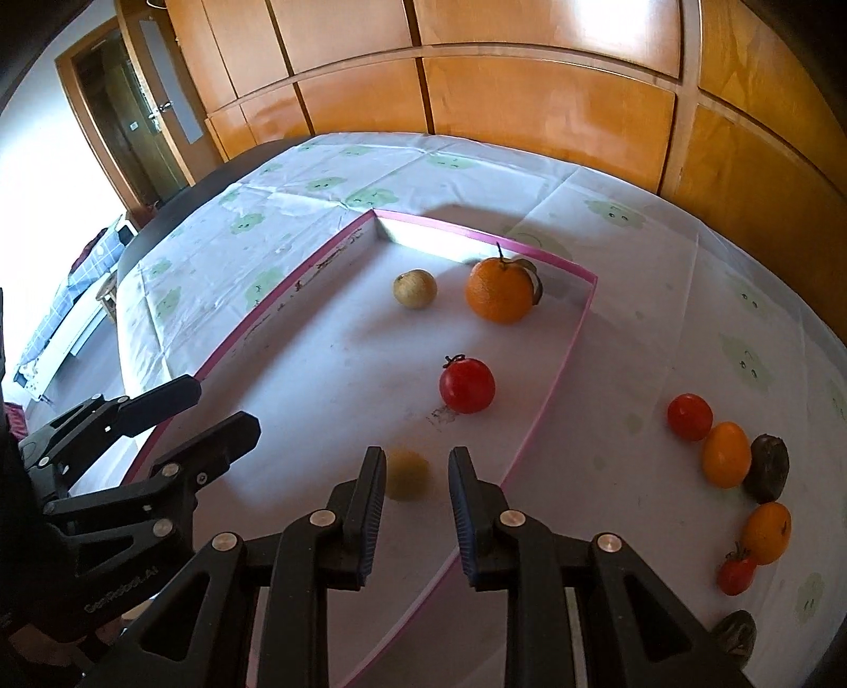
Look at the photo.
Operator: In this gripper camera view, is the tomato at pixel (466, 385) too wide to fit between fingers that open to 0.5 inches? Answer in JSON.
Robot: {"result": true}
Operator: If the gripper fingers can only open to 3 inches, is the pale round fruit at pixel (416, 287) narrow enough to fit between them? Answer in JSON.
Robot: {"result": true}
